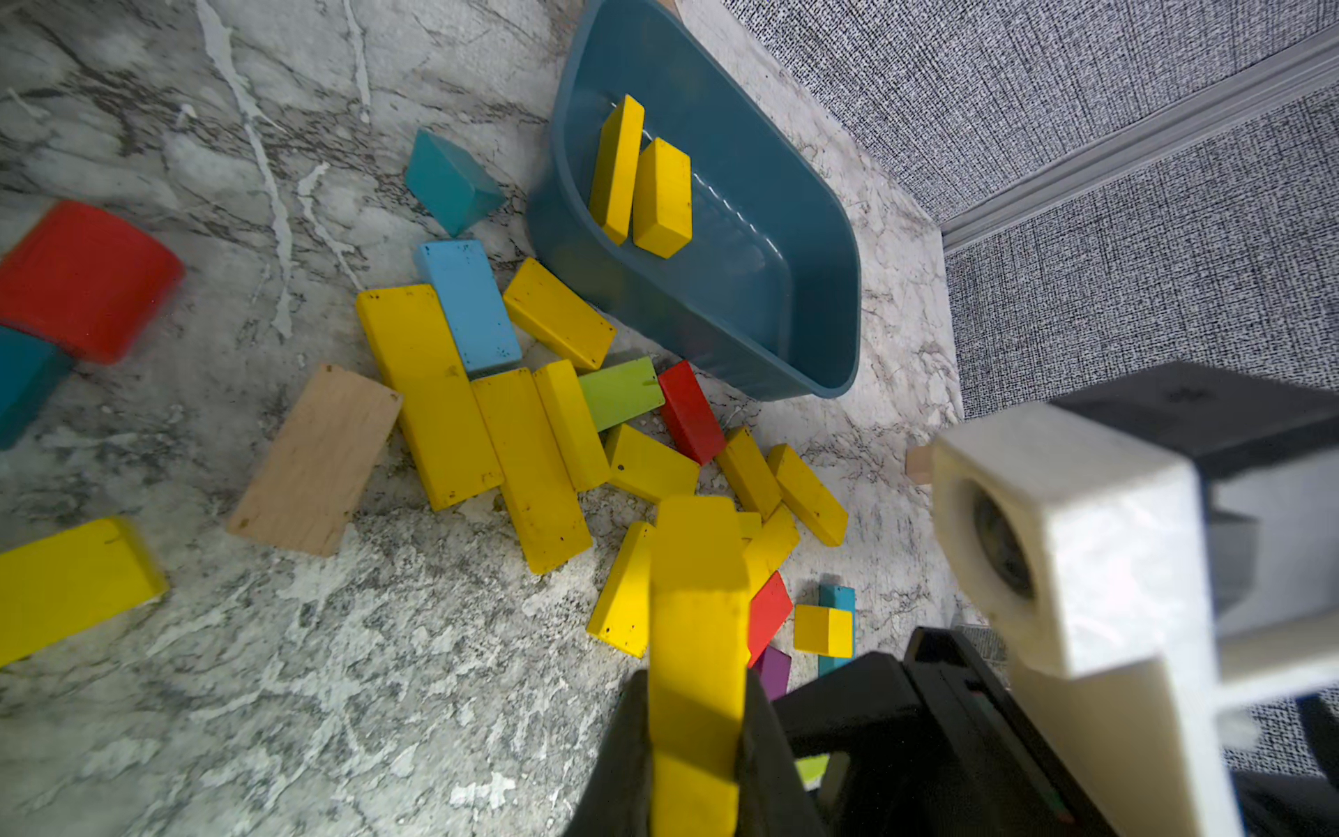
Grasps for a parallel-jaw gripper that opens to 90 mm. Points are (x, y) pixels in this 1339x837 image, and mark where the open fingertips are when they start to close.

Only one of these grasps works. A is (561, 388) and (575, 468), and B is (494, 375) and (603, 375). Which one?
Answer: B

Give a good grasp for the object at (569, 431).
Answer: [[534, 442], [599, 415]]

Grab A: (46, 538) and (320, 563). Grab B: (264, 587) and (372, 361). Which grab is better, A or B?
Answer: B

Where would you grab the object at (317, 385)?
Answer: [[235, 437], [396, 488]]

